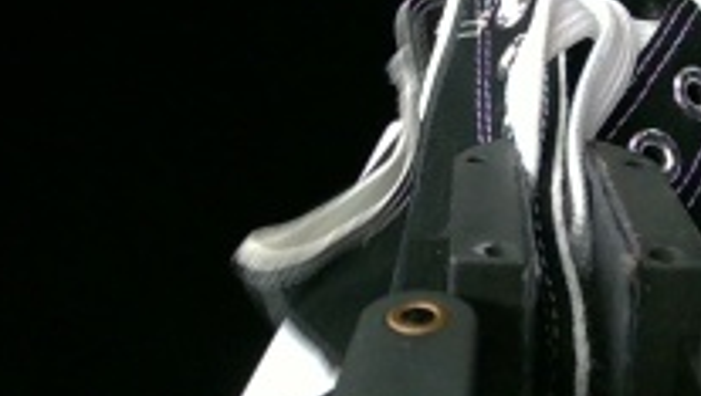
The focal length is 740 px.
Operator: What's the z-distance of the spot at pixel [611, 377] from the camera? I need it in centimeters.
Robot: Roughly 8.1 cm from the viewpoint.
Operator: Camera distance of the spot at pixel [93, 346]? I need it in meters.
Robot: I'd estimate 1.133 m.
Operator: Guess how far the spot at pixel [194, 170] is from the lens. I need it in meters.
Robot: Roughly 1.188 m from the viewpoint.
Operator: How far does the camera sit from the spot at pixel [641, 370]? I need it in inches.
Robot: That's 2.9 in.
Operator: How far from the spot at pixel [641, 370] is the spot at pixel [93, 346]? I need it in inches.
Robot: The distance is about 45.0 in.
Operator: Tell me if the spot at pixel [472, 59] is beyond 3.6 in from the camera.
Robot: Yes.
